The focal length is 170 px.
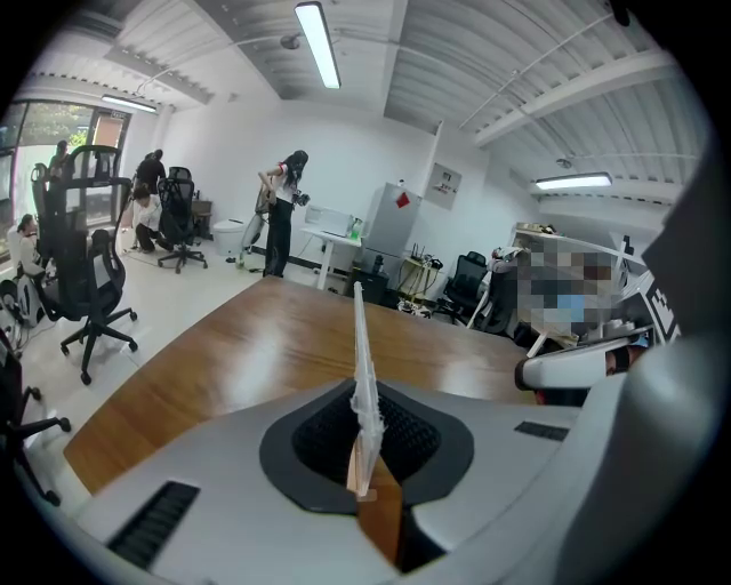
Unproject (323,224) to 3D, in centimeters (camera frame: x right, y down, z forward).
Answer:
(-38.7, -67.4, 173.3)

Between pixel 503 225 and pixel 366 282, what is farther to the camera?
pixel 503 225

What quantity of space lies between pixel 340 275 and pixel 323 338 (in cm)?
248.4

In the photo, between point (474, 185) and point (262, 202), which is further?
point (474, 185)

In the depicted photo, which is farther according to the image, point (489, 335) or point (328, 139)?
point (328, 139)

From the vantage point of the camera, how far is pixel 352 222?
1809 millimetres

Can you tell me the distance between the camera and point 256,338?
10.97 inches

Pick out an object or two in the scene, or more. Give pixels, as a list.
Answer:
- clear card holder (362, 367)

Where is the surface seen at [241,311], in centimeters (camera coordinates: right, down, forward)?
(-25.5, 4.9, 32.7)

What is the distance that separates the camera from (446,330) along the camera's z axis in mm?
526

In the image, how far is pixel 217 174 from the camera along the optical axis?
7.265 ft

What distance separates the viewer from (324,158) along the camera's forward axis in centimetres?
225.6

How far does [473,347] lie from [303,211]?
2788mm

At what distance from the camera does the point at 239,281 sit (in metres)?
1.765

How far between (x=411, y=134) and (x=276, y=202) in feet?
7.665

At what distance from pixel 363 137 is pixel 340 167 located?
607 mm

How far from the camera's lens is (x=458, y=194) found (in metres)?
2.271

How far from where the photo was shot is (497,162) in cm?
208.5
